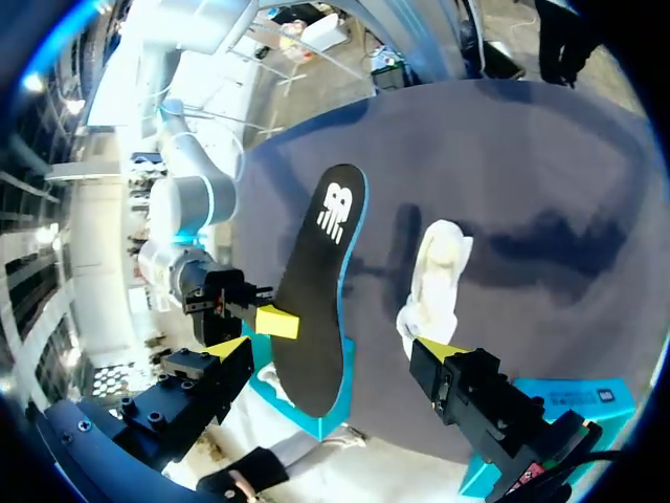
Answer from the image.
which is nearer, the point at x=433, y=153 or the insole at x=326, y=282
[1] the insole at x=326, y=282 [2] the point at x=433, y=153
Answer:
[1] the insole at x=326, y=282
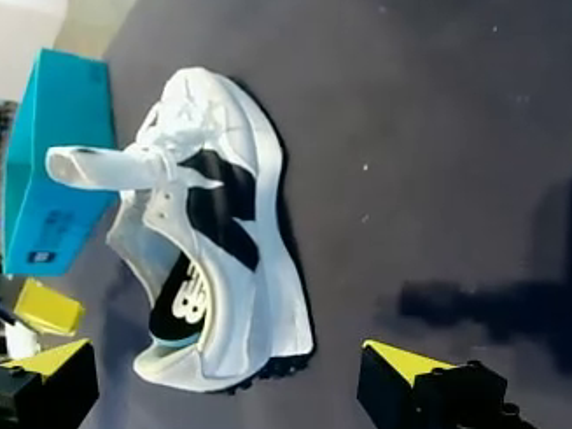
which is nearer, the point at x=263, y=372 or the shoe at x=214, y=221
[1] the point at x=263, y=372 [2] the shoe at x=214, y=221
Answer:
[2] the shoe at x=214, y=221
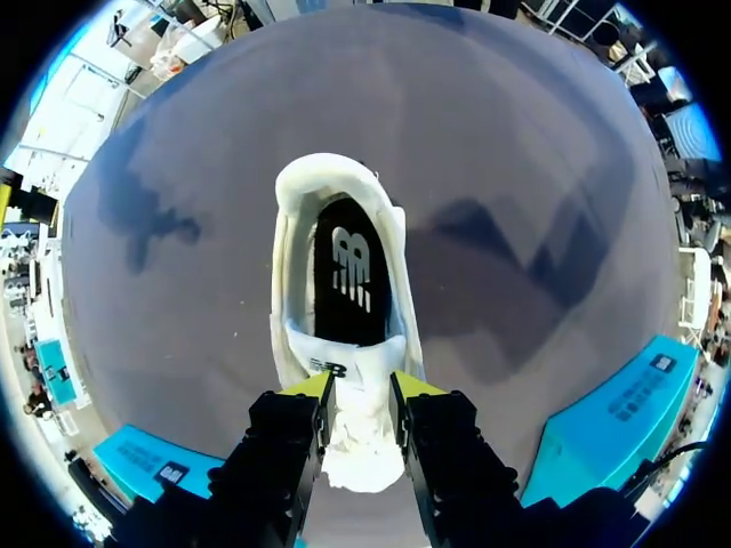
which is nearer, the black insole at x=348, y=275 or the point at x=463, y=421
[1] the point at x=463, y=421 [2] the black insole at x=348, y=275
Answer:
[1] the point at x=463, y=421
